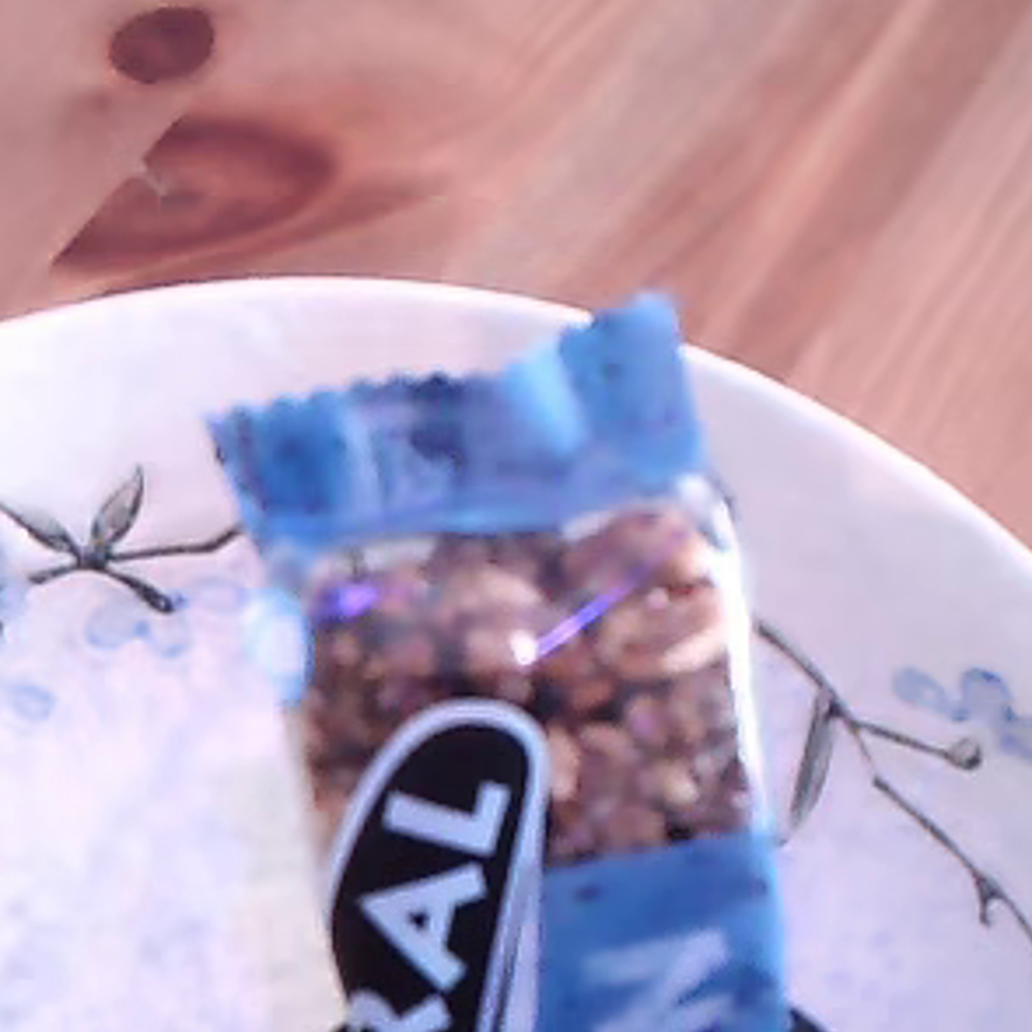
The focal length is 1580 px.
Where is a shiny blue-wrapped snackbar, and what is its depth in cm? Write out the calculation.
Position in the image: (502, 550)
Edge pixels: (344, 987), (778, 909)
Span in the image = sqrt((778 - 344)^2 + (987 - 909)^2) = 441 px
Physical span ≈ 3.3 cm
Depth = focal length * physical span / span in the image = 1580 * 3.3 / 441 = 11.8 cm
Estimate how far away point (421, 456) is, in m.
0.117
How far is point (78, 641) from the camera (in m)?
0.180
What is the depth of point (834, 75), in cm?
22.4
